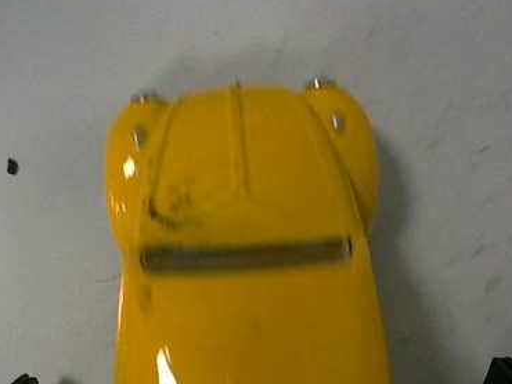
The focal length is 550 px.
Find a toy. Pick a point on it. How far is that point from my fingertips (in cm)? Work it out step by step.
Where the fingertips would meet: at (238, 381), depth ≈ 10.0 cm
Toy: at (251, 321), depth ≈ 8.2 cm
Ahead = object depth − fingertip depth = 8.2 − 10.0 = -1.8 cm
Right of the fingertips ≈ 0.0 cm
Down from the fingertips ≈ -1.3 cm
Distance = √(ahead² + right² + down²) = √((-1.8)² + 0.0² + (-1.3)²) = 2.2 cm
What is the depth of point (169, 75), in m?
0.11
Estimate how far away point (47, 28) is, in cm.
11.7
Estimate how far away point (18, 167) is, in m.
0.11
